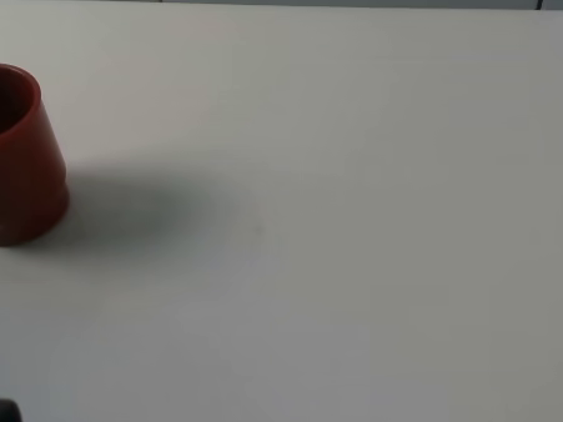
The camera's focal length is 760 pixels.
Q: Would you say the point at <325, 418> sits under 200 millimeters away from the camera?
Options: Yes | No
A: No
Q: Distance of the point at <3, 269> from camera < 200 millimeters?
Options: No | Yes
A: No
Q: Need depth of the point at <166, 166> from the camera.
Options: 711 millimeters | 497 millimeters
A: 497 millimeters
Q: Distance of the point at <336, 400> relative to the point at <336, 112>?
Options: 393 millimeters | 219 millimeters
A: 219 millimeters
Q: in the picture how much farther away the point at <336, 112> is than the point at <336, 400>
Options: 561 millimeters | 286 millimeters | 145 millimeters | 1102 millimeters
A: 145 millimeters
